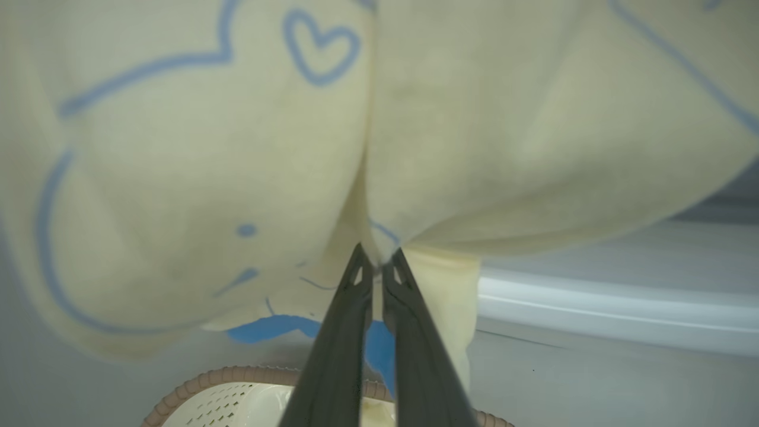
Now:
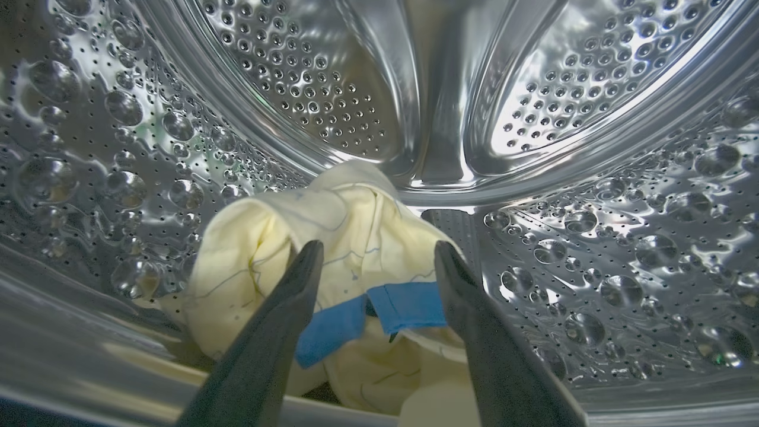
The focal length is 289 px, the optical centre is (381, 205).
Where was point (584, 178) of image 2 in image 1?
out of view
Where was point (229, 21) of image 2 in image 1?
out of view
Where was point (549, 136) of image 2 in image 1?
out of view
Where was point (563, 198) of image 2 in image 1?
out of view
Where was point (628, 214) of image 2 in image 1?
out of view
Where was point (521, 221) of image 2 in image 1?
out of view
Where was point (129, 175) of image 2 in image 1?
out of view
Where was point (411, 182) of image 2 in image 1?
out of view
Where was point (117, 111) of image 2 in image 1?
out of view
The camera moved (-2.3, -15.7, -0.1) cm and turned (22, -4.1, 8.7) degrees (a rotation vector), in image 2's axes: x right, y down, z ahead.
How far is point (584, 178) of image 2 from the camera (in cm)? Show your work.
In image 1: out of view, so can't triangulate
Depth ~ 28.3 cm
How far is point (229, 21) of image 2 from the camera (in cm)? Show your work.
In image 1: out of view, so can't triangulate
Depth ~ 25.6 cm
